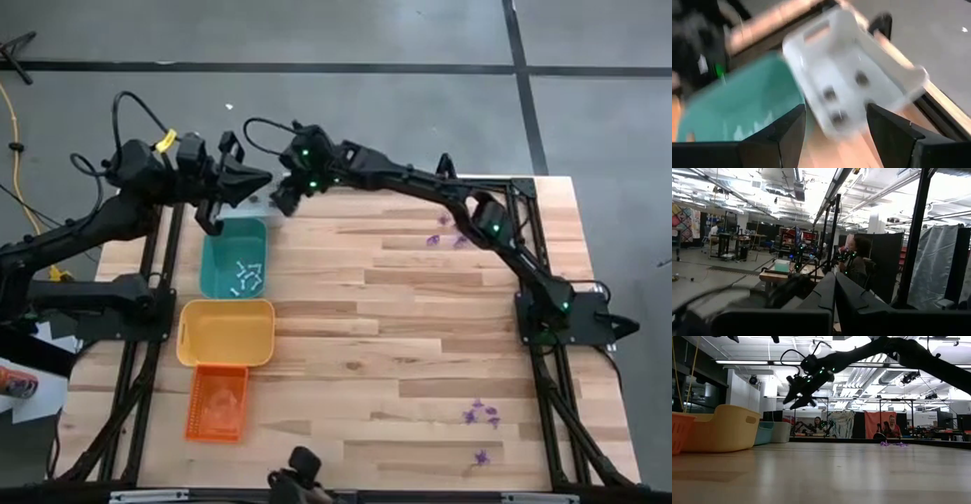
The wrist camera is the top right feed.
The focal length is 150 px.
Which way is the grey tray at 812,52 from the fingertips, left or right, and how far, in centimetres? left 3.4
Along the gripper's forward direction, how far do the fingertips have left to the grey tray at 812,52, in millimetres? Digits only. 206
